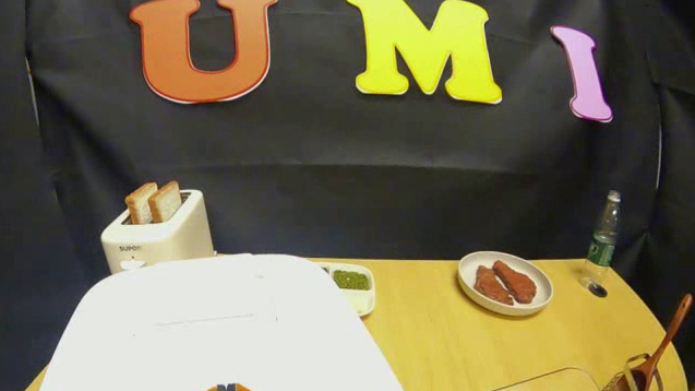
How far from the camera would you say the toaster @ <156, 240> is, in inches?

The toaster @ <156, 240> sits about 15.6 in away.

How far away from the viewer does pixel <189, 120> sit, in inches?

I'd estimate 24.9 in.

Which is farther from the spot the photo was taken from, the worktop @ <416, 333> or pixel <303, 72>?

The more distant is pixel <303, 72>.

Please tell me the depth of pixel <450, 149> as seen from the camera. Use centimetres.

About 72.9 cm from the camera.

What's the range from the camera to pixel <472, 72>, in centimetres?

Roughly 68.7 cm.

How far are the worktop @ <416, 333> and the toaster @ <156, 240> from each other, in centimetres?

About 38.8 cm apart.

